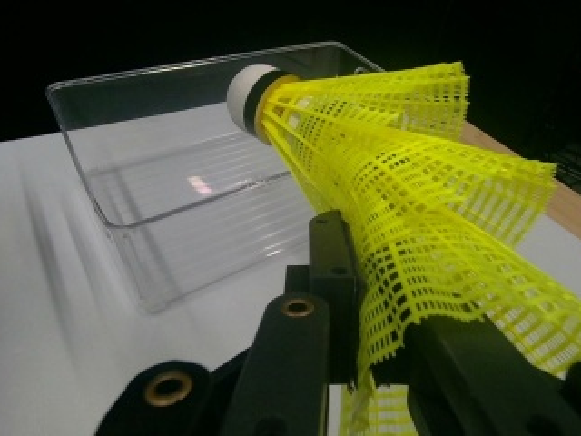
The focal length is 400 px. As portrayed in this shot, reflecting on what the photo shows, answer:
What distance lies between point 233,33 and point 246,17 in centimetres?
4.5

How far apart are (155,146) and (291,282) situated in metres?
0.314

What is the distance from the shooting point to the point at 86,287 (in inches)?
10.12

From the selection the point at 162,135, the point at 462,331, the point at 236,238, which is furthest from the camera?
the point at 162,135

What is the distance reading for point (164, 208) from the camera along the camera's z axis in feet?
1.018

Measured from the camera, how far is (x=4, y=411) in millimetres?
203

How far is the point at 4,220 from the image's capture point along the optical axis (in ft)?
0.955

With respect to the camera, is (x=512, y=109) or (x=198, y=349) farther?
(x=512, y=109)

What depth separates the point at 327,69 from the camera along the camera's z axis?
410 mm

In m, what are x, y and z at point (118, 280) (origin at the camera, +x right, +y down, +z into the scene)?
(-0.111, 0.041, 0.262)

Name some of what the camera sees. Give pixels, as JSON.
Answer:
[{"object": "cork", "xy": [247, 93]}]

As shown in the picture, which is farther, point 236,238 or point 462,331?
point 236,238

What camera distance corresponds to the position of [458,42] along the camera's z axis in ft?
4.464

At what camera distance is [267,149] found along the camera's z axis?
0.377 meters

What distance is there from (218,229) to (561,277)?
26.3cm

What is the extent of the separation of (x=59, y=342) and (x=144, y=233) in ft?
0.296

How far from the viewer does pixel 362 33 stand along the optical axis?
112.5 cm

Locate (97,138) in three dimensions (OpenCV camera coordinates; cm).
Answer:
(-15.8, -6.5, 33.4)
